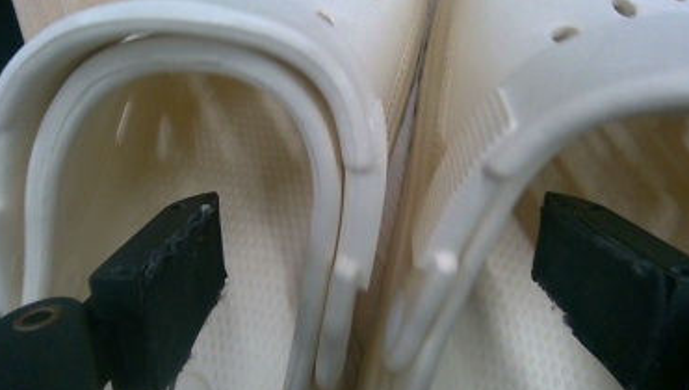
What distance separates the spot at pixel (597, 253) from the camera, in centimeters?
7.6 cm

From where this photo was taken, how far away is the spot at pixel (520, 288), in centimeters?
15.3 cm

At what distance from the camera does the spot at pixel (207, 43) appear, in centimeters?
6.9 cm

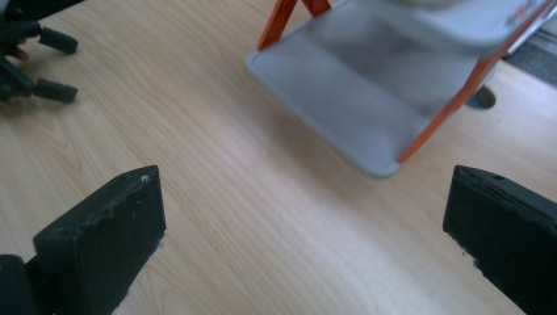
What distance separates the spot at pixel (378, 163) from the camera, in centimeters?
31.0 cm

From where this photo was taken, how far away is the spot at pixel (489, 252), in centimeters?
7.3 cm

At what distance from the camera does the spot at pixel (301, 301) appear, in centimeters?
25.5 cm

